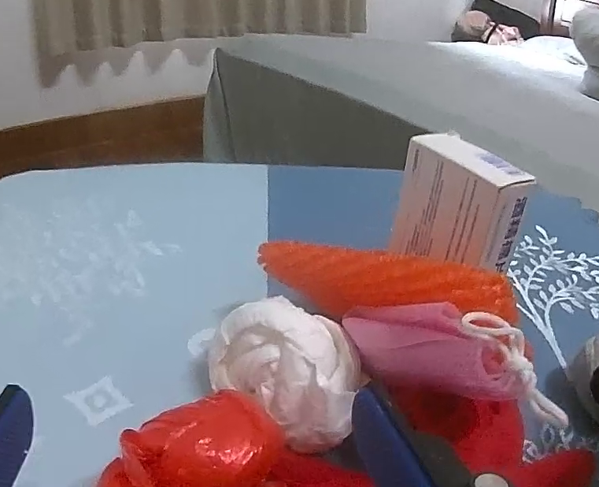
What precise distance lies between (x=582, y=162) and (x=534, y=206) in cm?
39.3

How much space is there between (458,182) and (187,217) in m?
0.220

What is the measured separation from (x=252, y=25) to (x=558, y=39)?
163.8cm

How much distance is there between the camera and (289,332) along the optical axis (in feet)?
0.624

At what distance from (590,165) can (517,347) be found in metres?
0.729

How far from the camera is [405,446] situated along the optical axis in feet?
0.287

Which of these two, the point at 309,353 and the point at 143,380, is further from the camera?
the point at 143,380

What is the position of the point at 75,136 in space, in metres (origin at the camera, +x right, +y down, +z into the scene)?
(-0.940, -0.470, 1.873)

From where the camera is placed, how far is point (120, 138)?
1.982 metres

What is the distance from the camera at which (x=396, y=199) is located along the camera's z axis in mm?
410

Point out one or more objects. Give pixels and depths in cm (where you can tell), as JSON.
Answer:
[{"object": "blue tablecloth", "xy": [51, 289], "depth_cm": 27.2}, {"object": "white wad", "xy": [282, 373], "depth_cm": 19.0}, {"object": "orange foam net", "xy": [388, 273]}, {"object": "white box", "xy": [459, 209], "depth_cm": 20.7}, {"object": "pink mask", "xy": [428, 351], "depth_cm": 15.6}, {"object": "crumpled red plastic bag", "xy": [193, 462], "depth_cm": 14.2}]

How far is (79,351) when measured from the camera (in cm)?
23.0

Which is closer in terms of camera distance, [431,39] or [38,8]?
[38,8]

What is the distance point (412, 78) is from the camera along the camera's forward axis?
1.129 meters

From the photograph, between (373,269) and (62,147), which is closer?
(373,269)

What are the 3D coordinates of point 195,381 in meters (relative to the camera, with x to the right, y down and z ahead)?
(-0.049, 0.067, 0.222)

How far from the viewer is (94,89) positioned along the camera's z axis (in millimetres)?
1848

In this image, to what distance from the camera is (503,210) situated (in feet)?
0.638
